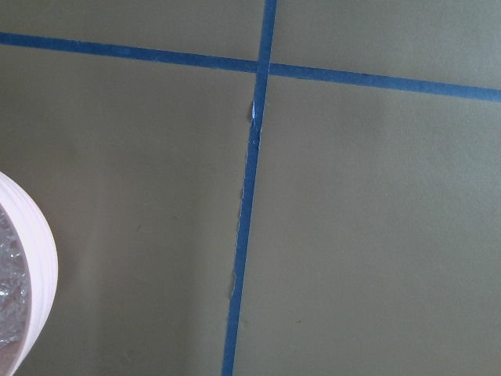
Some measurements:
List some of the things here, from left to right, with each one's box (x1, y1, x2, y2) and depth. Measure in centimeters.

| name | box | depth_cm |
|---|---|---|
| white round bin | [0, 172, 58, 376] | 25.2 |
| clear plastic bag | [0, 207, 30, 350] | 28.8 |

